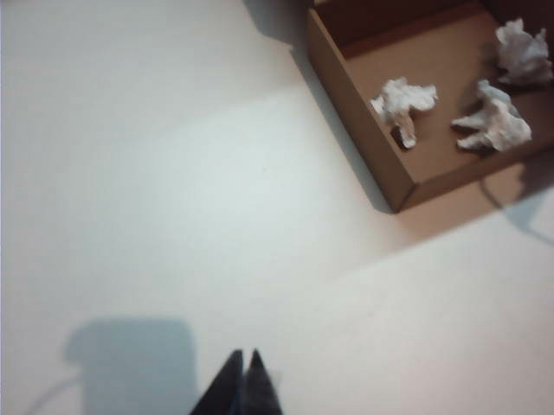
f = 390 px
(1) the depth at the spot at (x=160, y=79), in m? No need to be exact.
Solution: 0.39 metres
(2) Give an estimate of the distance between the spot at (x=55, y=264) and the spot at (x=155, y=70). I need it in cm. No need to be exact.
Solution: 20 centimetres
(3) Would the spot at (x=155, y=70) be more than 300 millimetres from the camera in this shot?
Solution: Yes
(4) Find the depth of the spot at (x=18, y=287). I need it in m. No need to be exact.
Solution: 0.32 metres
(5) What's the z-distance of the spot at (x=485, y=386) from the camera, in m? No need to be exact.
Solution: 0.29 metres
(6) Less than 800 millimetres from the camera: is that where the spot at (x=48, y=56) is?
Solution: Yes
